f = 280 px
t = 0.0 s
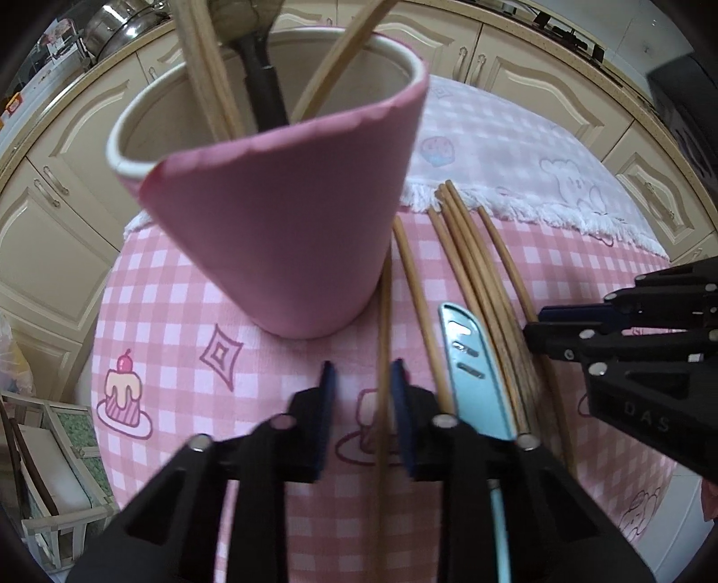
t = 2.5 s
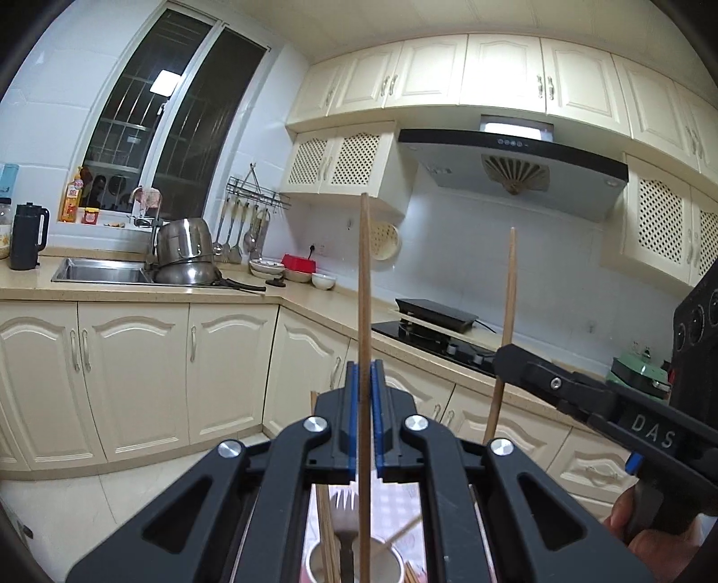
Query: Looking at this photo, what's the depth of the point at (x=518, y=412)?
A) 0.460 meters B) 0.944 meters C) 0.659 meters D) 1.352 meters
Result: C
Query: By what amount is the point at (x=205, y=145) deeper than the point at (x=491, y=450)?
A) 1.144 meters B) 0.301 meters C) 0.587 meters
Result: A
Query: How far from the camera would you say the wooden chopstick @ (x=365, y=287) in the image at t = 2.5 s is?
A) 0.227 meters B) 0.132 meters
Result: B
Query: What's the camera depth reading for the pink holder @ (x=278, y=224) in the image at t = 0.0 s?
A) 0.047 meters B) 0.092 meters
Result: A
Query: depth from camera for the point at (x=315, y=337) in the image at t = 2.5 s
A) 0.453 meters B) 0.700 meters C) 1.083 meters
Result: C
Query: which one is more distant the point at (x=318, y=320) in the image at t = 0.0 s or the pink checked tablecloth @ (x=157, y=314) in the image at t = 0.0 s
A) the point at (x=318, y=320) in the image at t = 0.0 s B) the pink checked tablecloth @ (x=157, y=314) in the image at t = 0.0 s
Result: B
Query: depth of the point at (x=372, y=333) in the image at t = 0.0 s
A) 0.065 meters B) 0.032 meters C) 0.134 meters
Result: C
